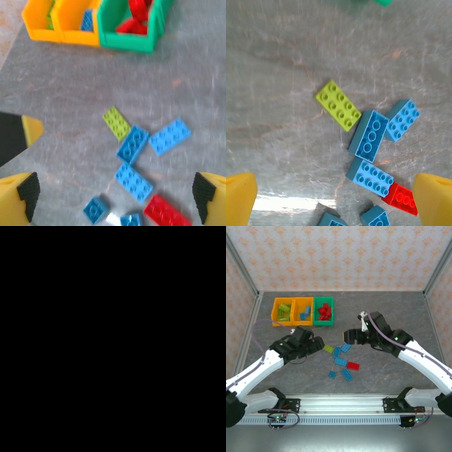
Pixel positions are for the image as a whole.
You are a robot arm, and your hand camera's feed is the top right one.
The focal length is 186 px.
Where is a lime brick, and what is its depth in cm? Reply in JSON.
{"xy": [337, 105], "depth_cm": 23.7}
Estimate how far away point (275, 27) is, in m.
0.21
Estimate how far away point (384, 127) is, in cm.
25.4
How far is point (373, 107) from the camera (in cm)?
27.3
